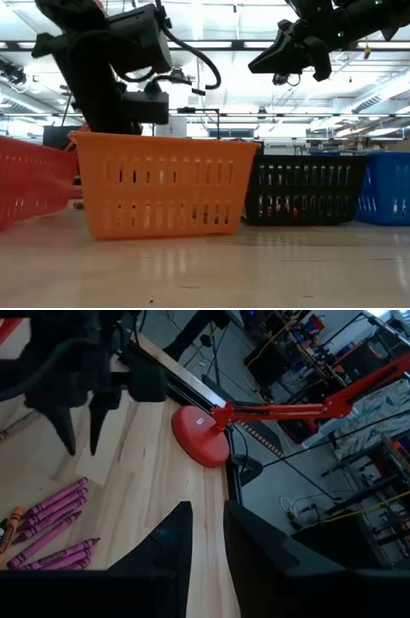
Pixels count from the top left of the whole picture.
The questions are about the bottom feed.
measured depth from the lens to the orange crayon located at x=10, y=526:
243 millimeters
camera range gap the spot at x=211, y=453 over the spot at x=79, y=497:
242 millimeters
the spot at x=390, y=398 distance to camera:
4885 millimeters
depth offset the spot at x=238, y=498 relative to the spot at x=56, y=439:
211 millimeters
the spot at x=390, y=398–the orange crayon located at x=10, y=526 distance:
5797 millimeters
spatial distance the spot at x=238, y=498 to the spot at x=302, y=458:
3597 millimeters
